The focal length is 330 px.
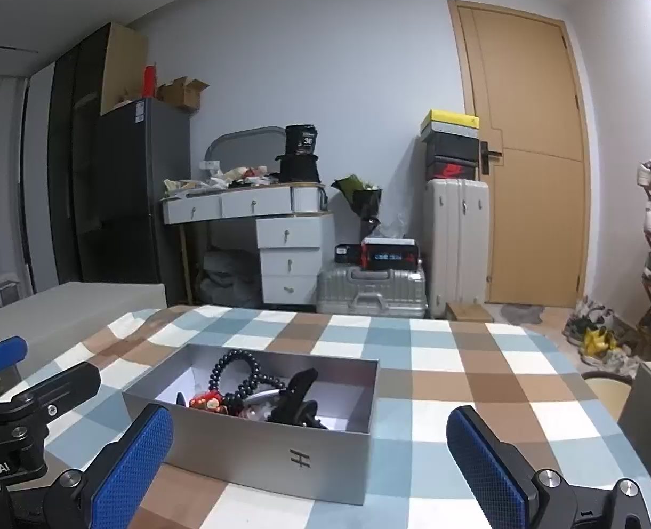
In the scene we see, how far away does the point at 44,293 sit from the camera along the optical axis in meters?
0.609

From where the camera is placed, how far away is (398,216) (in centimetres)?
162.1

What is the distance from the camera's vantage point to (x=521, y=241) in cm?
184.7

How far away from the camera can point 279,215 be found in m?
1.655

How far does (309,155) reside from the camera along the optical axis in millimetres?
1646

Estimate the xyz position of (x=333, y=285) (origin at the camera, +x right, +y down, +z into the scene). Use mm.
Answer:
(34, 90, 1409)

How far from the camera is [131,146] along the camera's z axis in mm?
1708

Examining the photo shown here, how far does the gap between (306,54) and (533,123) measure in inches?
59.95

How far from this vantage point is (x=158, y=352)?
40.5 cm

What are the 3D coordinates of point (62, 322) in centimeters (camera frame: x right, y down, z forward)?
(-42.1, 7.6, 39.8)

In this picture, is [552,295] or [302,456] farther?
[552,295]

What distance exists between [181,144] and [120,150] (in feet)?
1.445

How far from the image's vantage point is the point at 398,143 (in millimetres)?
1896

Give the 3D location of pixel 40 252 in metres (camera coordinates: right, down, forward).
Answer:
(-2.544, -0.226, 2.143)

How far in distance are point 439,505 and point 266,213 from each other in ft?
5.194

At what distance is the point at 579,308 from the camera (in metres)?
1.536

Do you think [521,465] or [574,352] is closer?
[521,465]

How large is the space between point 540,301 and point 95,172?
3.166 m

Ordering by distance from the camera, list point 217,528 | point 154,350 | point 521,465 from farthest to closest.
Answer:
point 154,350 > point 217,528 > point 521,465

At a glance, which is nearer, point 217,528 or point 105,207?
point 217,528

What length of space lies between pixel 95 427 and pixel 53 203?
2.809 m

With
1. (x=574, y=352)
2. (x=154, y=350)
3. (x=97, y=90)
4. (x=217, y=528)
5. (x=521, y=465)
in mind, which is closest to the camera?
(x=521, y=465)

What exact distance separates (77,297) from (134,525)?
58.4 centimetres
